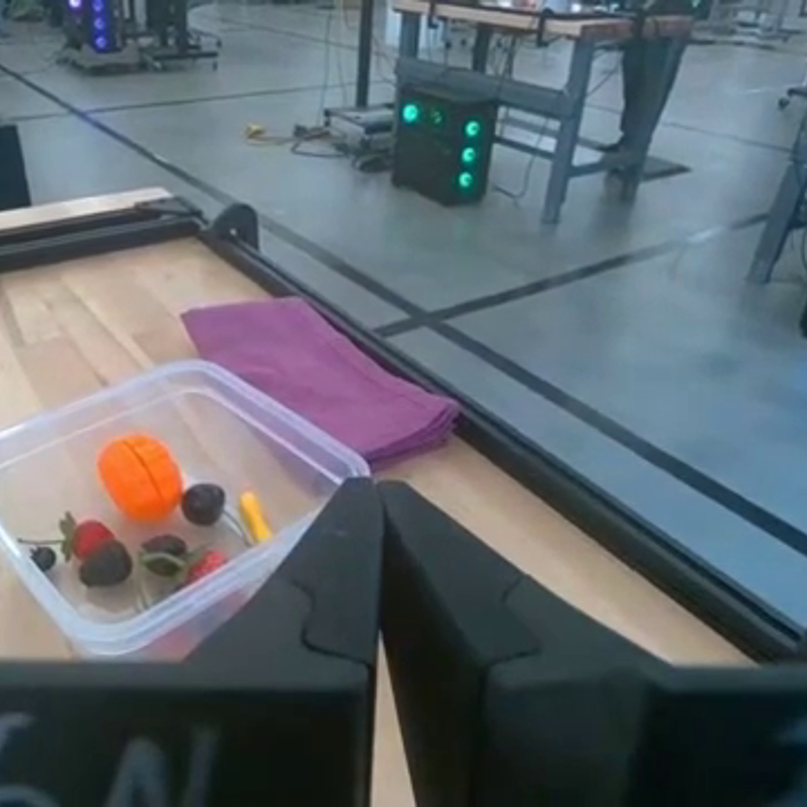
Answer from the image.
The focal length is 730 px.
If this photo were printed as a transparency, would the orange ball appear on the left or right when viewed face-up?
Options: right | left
left
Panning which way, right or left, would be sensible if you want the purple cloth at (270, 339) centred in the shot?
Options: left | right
left
